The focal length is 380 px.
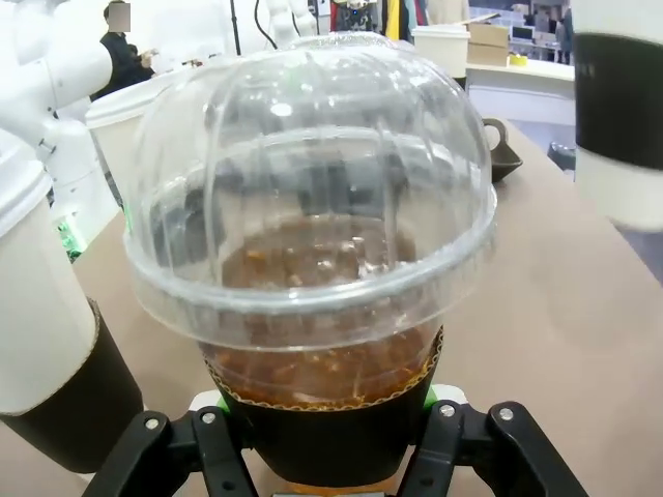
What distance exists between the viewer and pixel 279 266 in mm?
75

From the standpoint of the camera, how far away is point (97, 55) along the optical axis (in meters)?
0.509

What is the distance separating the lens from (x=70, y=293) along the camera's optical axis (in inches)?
4.72

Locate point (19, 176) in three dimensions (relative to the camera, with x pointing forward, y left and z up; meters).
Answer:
(0.088, 0.101, 0.026)

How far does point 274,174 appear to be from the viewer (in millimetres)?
74

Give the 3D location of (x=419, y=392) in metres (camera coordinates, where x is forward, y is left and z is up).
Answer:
(0.093, -0.023, -0.035)

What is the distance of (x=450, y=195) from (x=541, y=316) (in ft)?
0.690

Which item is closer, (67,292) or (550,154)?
(67,292)

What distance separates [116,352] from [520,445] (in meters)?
0.168

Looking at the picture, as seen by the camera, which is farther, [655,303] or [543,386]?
[655,303]

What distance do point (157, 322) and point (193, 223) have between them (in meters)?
0.227

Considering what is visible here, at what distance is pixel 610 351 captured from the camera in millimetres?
201

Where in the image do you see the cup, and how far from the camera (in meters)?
(311, 269), 0.075 meters

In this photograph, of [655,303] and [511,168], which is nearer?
[655,303]

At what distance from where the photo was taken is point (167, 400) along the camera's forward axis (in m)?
0.209

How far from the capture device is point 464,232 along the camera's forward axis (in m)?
0.078

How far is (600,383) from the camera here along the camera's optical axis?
183 mm

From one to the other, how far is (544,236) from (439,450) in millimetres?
301
